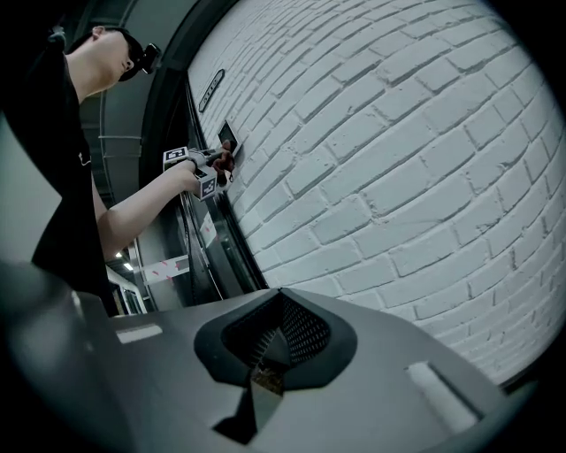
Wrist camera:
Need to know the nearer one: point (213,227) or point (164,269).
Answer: point (213,227)
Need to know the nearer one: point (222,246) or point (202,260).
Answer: point (222,246)
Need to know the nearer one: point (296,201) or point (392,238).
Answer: point (392,238)
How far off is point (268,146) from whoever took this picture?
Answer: around 32.6 cm
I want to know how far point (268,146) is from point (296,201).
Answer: around 17.2 cm
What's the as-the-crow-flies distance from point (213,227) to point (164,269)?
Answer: around 125.3 cm
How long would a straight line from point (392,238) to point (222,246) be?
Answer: around 49.4 cm
